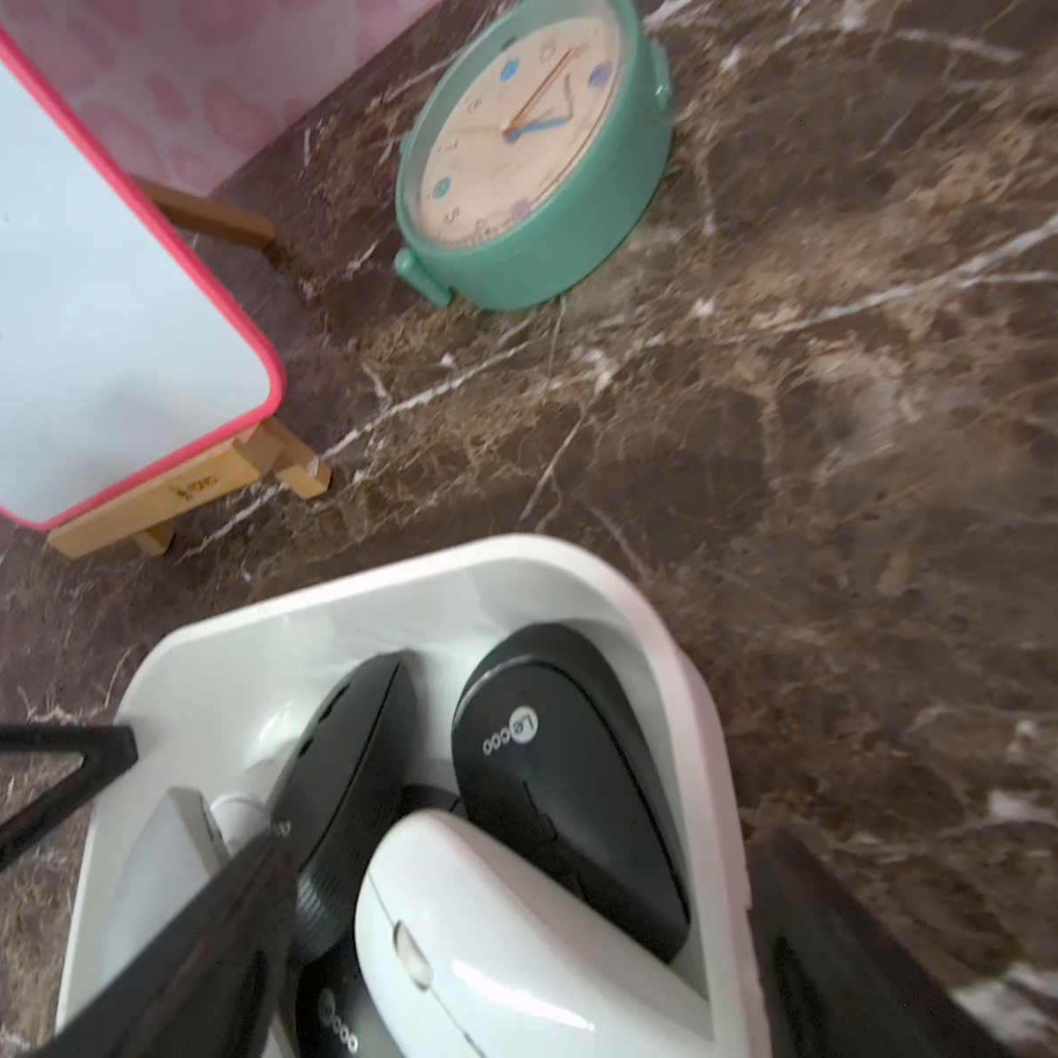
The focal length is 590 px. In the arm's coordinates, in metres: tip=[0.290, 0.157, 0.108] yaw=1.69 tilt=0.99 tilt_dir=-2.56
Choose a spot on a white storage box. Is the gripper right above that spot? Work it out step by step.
White storage box: pixel (227, 692)
Going straight down, the gripper lands at: (664, 843)
Error right in the image ≈ -0.191 m
Error up in the image ≈ 0.046 m
Image right, in the arm's axes = (cos(yaw), sin(yaw)) = (cos(1.69), sin(1.69)) = (-0.119, 0.993)
Image up, in the arm's axes = (-sin(yaw), cos(yaw)) = (-0.993, -0.119)
Move = error right · image right + error up · image up = -0.191 · (-0.119, 0.993) + 0.046 · (-0.993, -0.119) = (-0.023, -0.195) m
Goal = tip + move = (0.290, 0.157) + (-0.023, -0.195) = (0.267, -0.038) m
Length of the move = √((-0.023)² + (-0.195)²) = 0.196 m
Lined up (within 0.02 m)? 0.196 ≥ 0.02, so no
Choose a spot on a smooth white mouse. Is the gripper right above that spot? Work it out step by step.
Smooth white mouse: pixel (496, 972)
Going straight down, the gripper lands at: (664, 843)
Error right in the image ≈ -0.027 m
Error up in the image ≈ -0.023 m
Image right, in the arm's axes = (cos(yaw), sin(yaw)) = (cos(1.69), sin(1.69)) = (-0.119, 0.993)
Image up, in the arm's axes = (-sin(yaw), cos(yaw)) = (-0.993, -0.119)
Move = error right · image right + error up · image up = -0.027 · (-0.119, 0.993) + (-0.023) · (-0.993, -0.119) = (0.026, -0.024) m
Goal = tip + move = (0.290, 0.157) + (0.026, -0.024) = (0.316, 0.133) m
Length of the move = √(0.026² + (-0.024)²) = 0.035 m
Lined up (within 0.02 m)? 0.035 ≥ 0.02, so no
